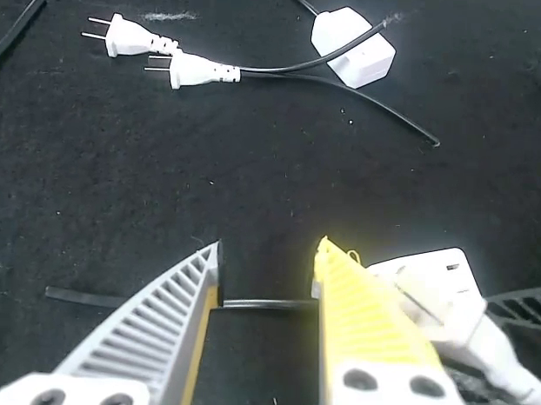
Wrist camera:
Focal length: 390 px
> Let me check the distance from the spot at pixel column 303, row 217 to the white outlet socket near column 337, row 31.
11.8 cm
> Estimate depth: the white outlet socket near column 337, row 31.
23.8 cm
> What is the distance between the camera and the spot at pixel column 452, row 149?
23.6 cm
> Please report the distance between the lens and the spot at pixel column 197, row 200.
19.8 cm
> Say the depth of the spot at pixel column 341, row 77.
24.3 cm
